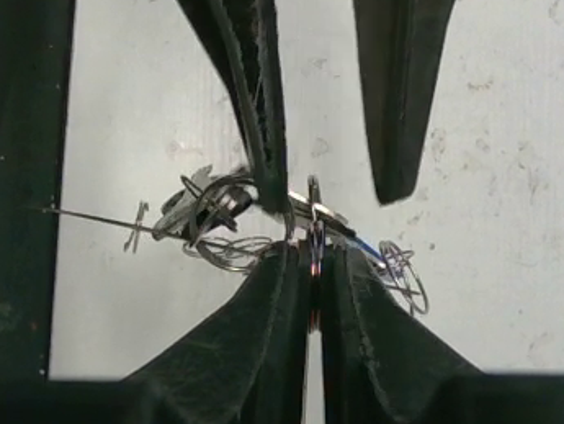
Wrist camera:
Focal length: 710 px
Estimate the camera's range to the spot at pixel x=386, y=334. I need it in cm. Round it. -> 9 centimeters
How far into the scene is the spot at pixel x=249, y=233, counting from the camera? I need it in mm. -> 414 millimeters
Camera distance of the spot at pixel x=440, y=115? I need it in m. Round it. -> 0.45 meters
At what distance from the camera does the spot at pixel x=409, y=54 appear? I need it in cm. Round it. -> 13 centimeters
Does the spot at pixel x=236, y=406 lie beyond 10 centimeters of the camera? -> No
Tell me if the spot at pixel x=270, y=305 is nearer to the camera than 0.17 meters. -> Yes
